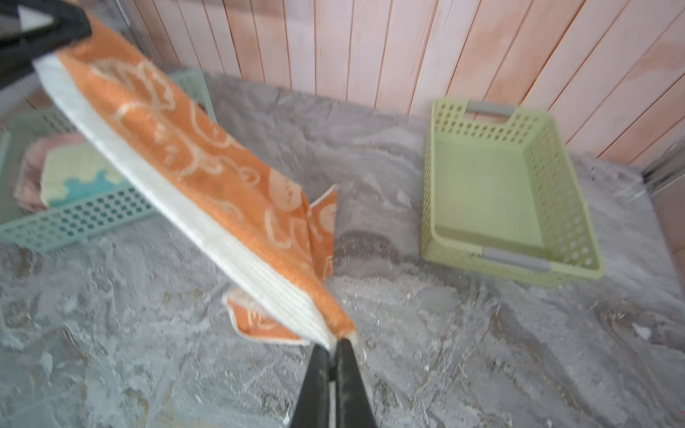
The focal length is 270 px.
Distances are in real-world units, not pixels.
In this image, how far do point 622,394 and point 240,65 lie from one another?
858mm

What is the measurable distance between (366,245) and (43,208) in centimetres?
52.8

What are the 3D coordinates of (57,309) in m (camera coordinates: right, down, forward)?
(-0.411, 0.130, 0.375)

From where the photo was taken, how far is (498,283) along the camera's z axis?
41.5 cm

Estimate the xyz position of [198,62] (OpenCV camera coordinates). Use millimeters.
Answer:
(-373, -368, 664)

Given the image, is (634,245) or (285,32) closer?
(634,245)

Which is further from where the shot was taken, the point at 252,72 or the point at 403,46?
the point at 252,72

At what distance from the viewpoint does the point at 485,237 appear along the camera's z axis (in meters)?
0.450

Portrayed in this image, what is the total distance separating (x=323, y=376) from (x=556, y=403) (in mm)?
414

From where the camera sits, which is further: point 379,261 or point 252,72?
point 252,72

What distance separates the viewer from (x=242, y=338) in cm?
36.6

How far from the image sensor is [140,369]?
34.4 centimetres

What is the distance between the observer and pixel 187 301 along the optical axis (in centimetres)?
38.8

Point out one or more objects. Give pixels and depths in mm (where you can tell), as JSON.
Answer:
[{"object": "pink towel", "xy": [35, 162], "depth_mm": 446}, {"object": "yellow towel", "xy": [77, 170], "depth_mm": 418}, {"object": "orange towel", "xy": [197, 166]}, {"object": "teal basket", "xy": [69, 220], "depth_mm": 389}, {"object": "light green basket", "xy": [505, 191], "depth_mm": 496}]

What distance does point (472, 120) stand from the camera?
51.7cm

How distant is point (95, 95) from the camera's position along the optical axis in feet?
0.416

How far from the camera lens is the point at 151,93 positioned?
0.585ft

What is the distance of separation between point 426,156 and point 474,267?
0.675 feet
